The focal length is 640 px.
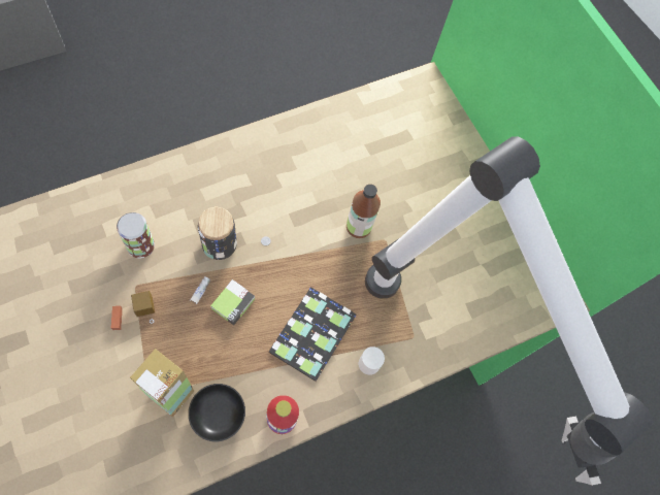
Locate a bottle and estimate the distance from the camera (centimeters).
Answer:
(283, 415), 125.8 centimeters

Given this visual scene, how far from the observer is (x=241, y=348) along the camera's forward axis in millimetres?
1448

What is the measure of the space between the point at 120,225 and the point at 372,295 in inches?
23.74

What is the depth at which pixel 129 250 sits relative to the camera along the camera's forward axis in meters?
1.468

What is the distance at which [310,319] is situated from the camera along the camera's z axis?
1480 mm

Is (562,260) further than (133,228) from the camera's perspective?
No

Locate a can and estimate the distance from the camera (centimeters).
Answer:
(135, 235), 140.1 centimeters

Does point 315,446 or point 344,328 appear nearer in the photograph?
point 344,328

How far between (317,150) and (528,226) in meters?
0.869

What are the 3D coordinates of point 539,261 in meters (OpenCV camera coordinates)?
(0.293, 0.019, 0.903)

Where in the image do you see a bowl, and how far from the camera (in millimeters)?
(217,413), 1383 millimeters

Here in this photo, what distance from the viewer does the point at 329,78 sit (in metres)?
2.863

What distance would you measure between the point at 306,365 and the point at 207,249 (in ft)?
1.153

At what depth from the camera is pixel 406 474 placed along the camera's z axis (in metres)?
2.231

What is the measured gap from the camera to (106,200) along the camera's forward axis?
5.118ft

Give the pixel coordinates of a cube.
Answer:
(142,303)

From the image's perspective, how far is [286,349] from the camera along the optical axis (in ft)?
4.747

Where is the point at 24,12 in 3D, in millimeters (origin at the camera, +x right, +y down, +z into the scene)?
(-1227, -942, 2519)

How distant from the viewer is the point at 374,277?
1.500 m

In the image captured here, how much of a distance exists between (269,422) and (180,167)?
690mm

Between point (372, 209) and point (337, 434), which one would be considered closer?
point (372, 209)
